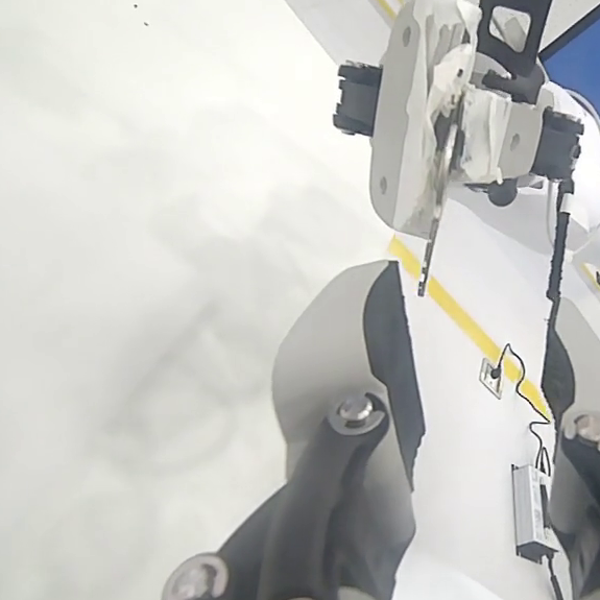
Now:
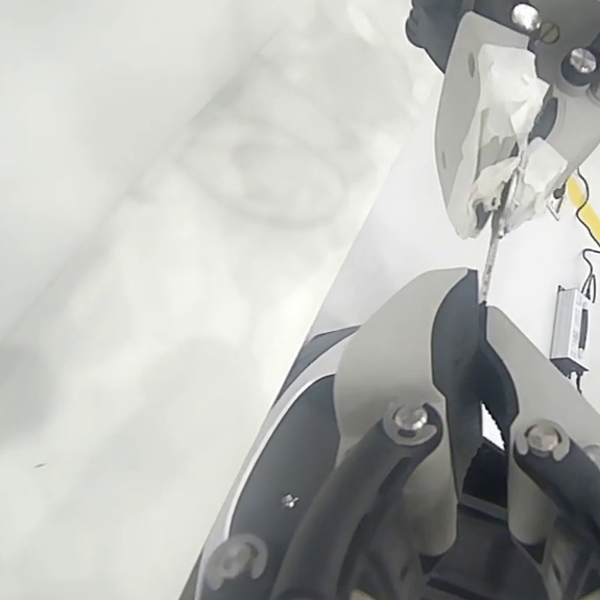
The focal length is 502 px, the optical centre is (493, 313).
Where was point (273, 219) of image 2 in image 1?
[204, 476]
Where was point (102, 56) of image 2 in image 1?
[40, 355]
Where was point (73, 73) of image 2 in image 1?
[11, 375]
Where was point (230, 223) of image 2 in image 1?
[159, 490]
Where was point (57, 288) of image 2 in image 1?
out of view
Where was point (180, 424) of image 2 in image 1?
out of view
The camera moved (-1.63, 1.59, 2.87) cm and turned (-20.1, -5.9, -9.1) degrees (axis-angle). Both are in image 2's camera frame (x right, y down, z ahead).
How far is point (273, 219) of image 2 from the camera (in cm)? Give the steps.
In image 1: (204, 476)
Lens distortion: too large to triangulate
Depth by eye ≈ 26.2 cm
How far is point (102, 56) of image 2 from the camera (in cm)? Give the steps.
In image 1: (40, 355)
Lens distortion: too large to triangulate
Depth by eye ≈ 20.2 cm
